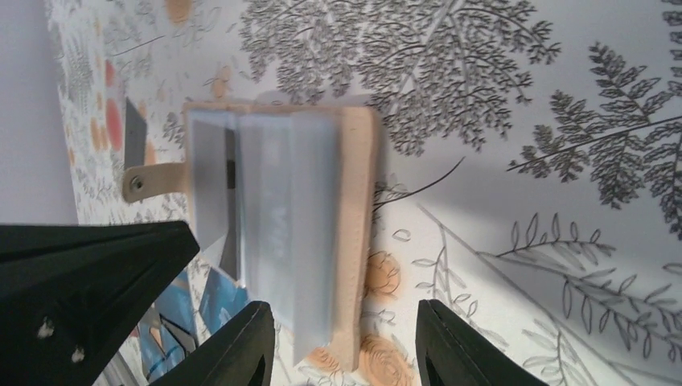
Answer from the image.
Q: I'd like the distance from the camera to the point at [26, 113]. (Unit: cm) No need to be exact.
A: 54 cm
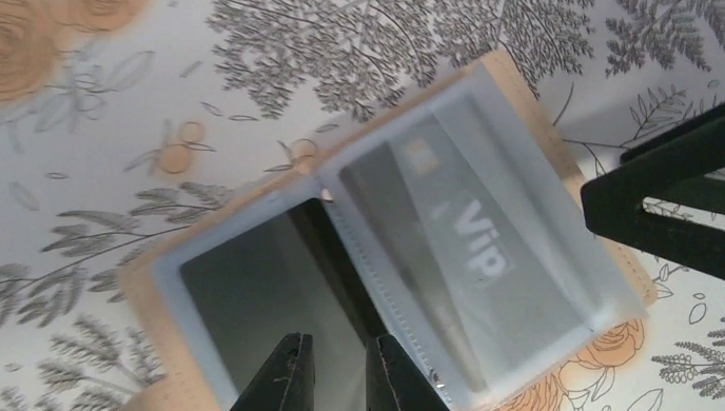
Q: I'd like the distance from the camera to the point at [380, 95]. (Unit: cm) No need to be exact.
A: 17 cm
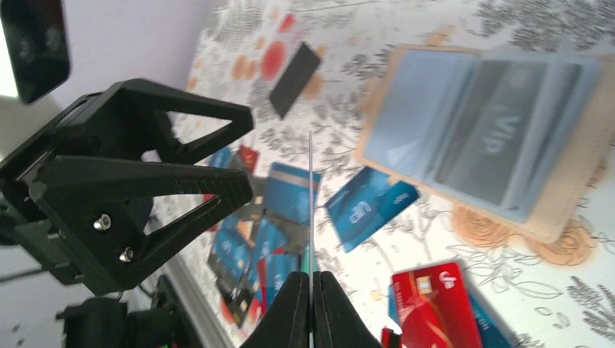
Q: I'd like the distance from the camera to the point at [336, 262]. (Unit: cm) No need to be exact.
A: 28 cm
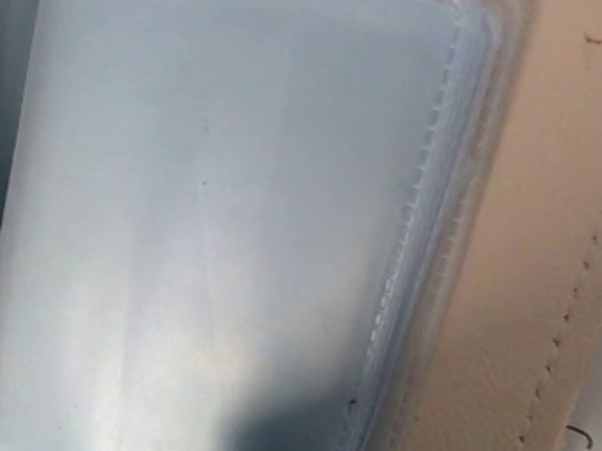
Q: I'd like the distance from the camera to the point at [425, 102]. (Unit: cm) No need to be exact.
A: 8 cm
